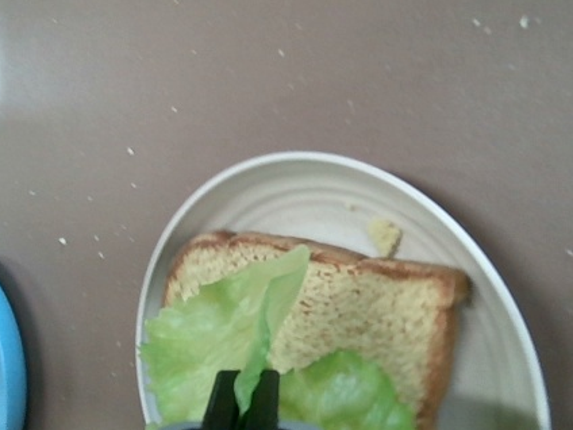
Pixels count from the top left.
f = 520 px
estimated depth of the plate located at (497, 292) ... 17.0 cm
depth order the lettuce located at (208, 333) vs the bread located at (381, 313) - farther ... the bread
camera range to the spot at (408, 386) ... 19.5 cm
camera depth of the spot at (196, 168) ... 28.8 cm
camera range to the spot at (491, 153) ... 19.8 cm
